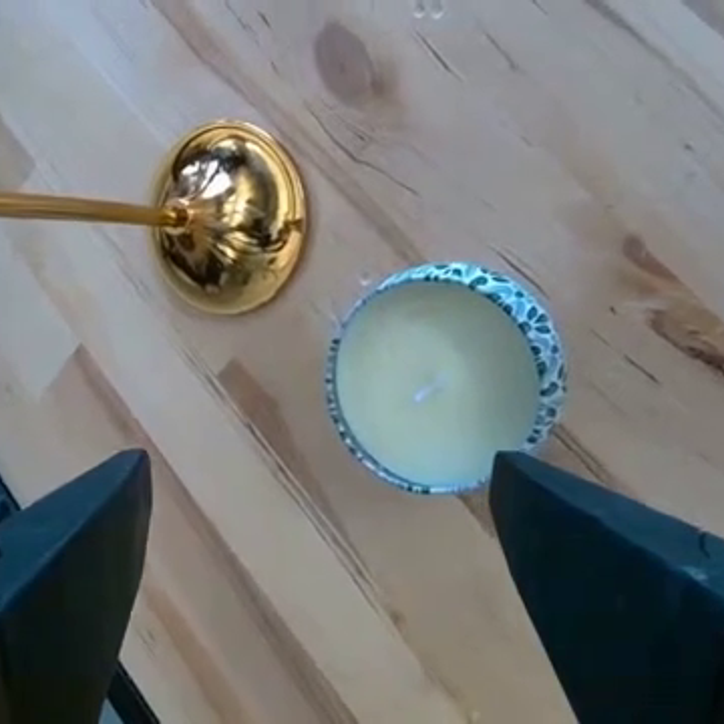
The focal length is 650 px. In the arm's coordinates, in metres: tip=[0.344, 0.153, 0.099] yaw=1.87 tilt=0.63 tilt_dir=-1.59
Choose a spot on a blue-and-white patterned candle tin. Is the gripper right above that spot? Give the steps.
Blue-and-white patterned candle tin: pixel (445, 360)
Going straight down, the gripper lands at: (477, 393)
Offset right in the image ≈ -0.009 m
Offset up in the image ≈ 0.008 m
Image right, in the arm's axes = (cos(yaw), sin(yaw)) = (cos(1.87), sin(1.87)) = (-0.295, 0.956)
Image up, in the arm's axes = (-sin(yaw), cos(yaw)) = (-0.956, -0.295)
Move = offset right × image right + offset up × image up = -0.009 × (-0.295, 0.956) + 0.008 × (-0.956, -0.295) = (-0.005, -0.011) m
Goal = tip + move = (0.344, 0.153) + (-0.005, -0.011) = (0.339, 0.142) m
Distance to move = √((-0.005)² + (-0.011)²) = 0.012 m
Lined up (within 0.02 m)? 0.012 < 0.02, so yes
